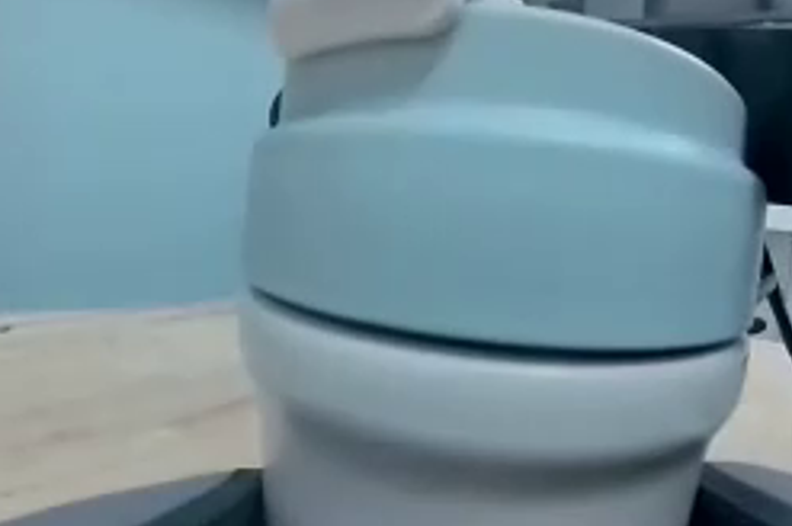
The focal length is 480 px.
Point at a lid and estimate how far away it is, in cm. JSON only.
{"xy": [482, 168], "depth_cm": 4.6}
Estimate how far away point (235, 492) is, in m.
0.070
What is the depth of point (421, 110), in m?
0.049
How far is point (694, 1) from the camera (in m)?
0.144
